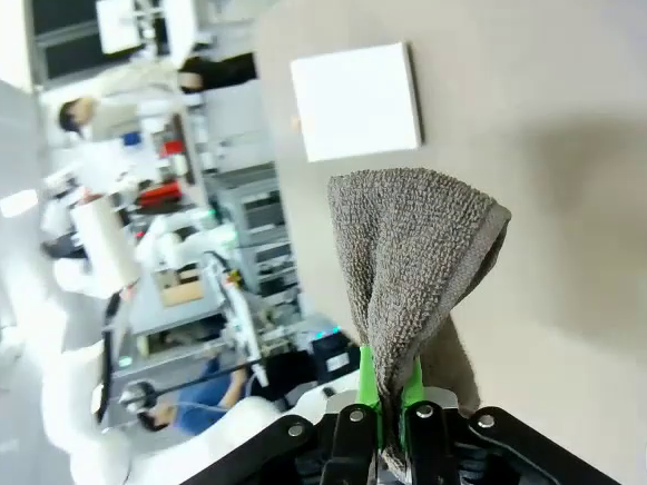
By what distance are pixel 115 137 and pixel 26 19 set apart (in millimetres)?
2103

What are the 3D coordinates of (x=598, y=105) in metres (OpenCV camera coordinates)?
(0.178, -0.089, 0.210)

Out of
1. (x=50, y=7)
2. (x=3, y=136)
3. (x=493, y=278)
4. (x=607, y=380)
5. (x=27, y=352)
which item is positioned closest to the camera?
(x=607, y=380)

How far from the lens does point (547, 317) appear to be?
0.299 meters

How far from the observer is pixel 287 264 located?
2.217m

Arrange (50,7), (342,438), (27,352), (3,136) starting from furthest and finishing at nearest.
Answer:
(50,7) → (3,136) → (27,352) → (342,438)

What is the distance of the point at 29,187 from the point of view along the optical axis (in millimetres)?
3660

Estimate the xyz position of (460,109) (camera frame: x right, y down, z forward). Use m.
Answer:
(0.120, -0.116, 0.329)

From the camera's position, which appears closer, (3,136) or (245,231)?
(245,231)

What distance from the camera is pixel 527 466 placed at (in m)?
0.075

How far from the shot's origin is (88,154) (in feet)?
14.570

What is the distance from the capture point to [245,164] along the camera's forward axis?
2825 mm

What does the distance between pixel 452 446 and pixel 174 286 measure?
3.097 meters

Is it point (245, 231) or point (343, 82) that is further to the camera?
point (245, 231)

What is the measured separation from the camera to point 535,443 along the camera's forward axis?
0.079m

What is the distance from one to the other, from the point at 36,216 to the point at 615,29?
4.823 m

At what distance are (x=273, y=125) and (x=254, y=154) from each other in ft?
7.069

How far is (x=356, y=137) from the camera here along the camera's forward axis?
0.383 metres

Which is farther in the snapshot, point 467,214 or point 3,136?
point 3,136

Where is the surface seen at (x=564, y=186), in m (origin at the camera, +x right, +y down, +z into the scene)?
(0.173, -0.041, 0.256)

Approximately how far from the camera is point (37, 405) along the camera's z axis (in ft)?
7.832

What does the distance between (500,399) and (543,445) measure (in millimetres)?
343

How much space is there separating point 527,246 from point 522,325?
0.075 meters
